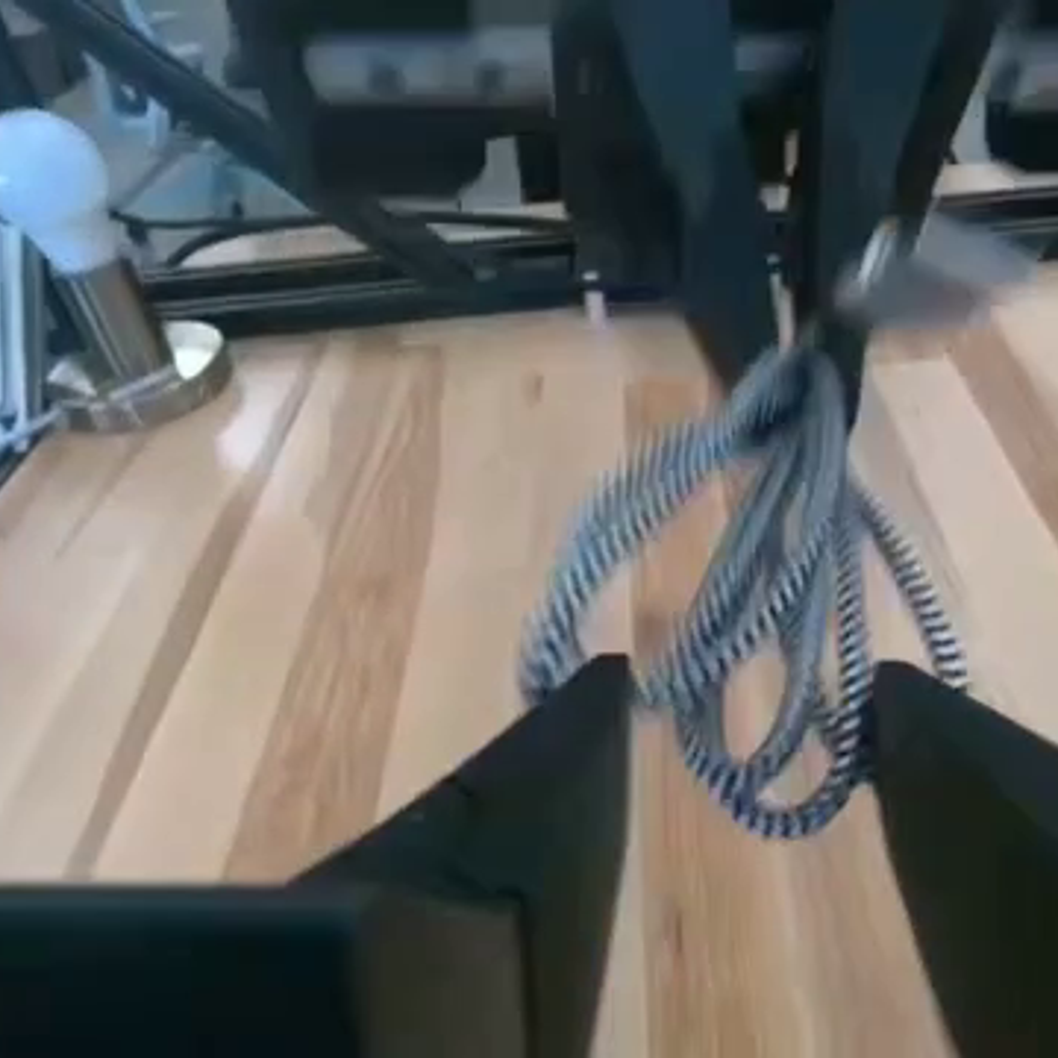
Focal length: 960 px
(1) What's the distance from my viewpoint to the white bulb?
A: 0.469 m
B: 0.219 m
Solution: A
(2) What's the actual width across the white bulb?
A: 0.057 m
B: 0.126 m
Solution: A
